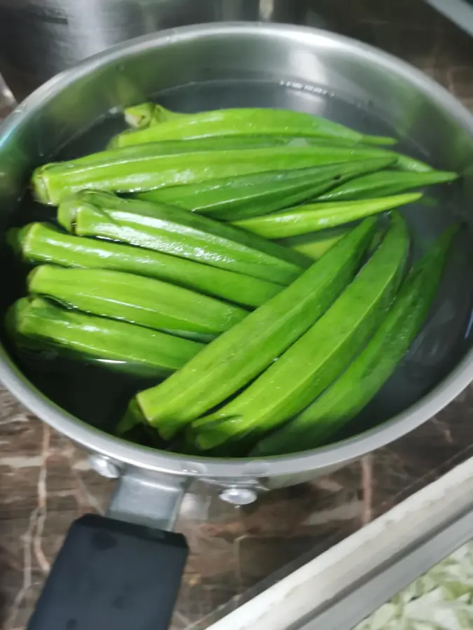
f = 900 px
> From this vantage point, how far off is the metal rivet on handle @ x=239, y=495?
27.1 centimetres
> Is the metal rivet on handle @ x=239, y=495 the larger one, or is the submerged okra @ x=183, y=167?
the submerged okra
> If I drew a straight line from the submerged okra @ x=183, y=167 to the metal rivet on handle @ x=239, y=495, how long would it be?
13.1 centimetres
